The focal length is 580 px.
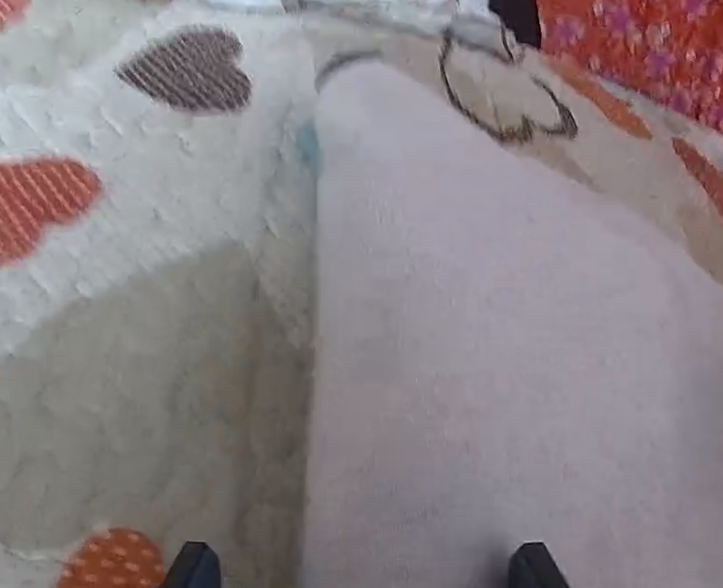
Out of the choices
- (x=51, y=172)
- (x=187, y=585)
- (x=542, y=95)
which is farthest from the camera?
(x=542, y=95)

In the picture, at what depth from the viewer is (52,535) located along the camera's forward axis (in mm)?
130

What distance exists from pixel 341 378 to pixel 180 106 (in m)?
0.182

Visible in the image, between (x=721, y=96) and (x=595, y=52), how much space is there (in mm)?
146

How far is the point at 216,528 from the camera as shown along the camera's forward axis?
14.6 centimetres

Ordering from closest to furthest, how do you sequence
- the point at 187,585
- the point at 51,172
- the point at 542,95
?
the point at 187,585
the point at 51,172
the point at 542,95

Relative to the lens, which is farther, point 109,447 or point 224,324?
point 224,324

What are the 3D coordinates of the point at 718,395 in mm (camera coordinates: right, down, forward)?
(124, 30, 171)

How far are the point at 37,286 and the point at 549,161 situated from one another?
0.879 feet

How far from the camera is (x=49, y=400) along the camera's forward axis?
0.155 m

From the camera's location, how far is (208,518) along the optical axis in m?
0.147

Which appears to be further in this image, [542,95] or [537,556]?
[542,95]

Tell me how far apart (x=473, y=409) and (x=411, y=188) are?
0.076 meters

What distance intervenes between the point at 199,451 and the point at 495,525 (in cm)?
8.9

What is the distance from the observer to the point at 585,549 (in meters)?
0.121

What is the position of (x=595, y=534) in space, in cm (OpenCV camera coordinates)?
(5.8, 5.7, 12.5)

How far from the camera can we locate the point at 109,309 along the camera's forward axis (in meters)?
0.182

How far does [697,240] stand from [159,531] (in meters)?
0.354

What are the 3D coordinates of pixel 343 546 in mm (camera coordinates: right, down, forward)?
(-4, 51, 110)

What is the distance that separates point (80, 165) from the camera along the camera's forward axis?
0.220m

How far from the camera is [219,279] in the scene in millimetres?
202

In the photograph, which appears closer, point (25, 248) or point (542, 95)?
point (25, 248)

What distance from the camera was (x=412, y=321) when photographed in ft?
0.478
